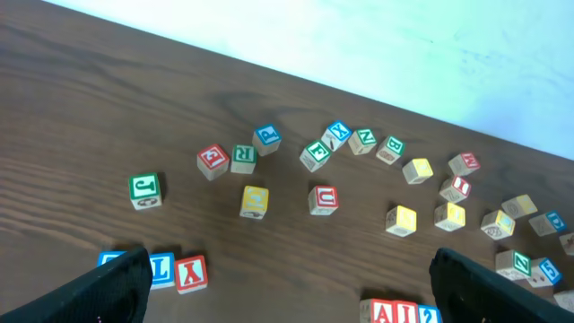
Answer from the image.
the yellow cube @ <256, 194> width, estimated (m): 0.032
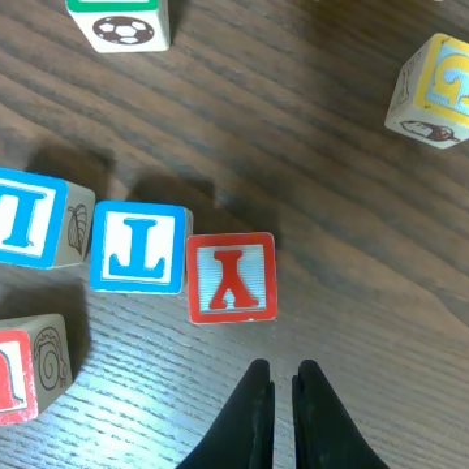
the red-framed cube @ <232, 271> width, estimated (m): 0.029
